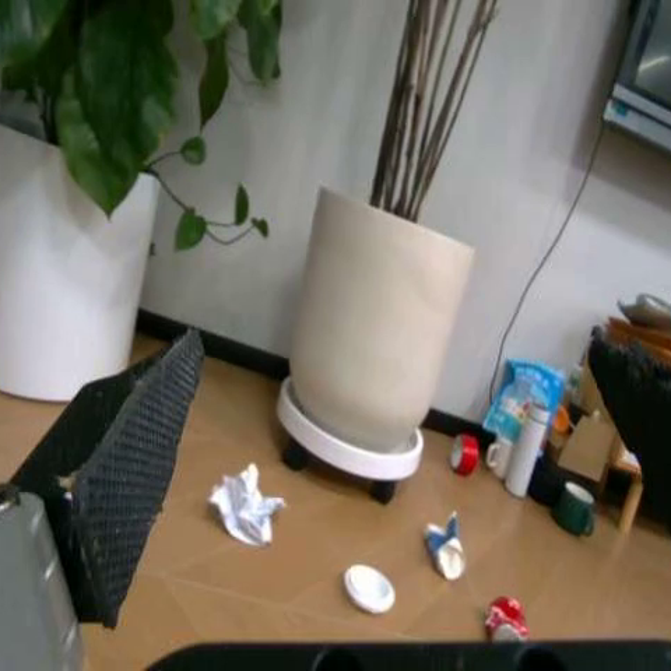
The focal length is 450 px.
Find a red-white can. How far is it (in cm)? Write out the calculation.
Position in the image: (508, 615)
Opposite edges: (485, 618), (524, 618)
Apparent size = 524 - 485 = 39 px
True size ~ 7.4 cm
Depth = focal length * true size / apparent size = 450 * 7.4 / 39 = 85.4 cm
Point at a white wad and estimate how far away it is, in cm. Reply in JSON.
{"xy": [243, 505], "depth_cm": 83.9}
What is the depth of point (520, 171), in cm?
149.4
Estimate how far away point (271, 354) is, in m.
1.51
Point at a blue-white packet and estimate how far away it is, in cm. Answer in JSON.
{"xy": [445, 550], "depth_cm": 94.9}
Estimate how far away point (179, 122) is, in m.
1.36
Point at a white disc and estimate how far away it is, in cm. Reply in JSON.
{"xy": [366, 589], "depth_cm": 81.8}
